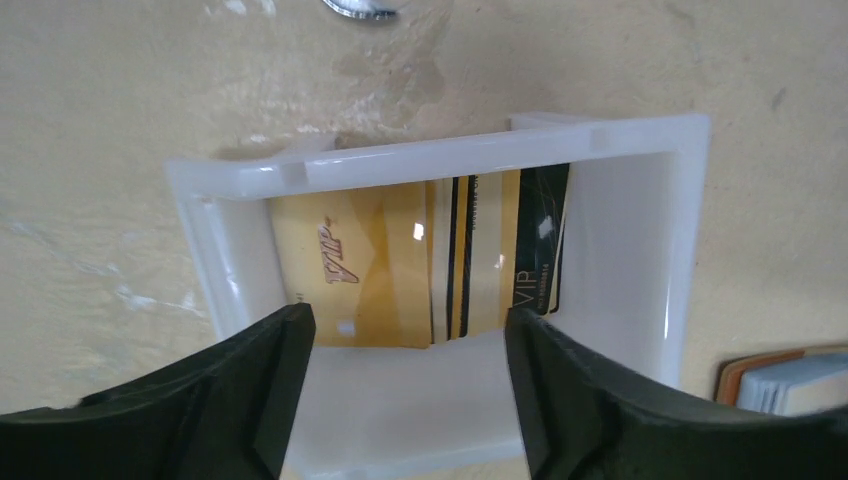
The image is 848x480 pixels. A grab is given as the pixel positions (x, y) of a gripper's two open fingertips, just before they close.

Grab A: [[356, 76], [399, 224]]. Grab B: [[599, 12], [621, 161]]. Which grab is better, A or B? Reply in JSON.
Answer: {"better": "A", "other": "finger_hits_object"}

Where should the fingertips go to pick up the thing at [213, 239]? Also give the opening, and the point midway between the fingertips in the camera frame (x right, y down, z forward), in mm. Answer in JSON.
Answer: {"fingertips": [[387, 103], [397, 201]], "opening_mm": 33, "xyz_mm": [-13, -31, 148]}

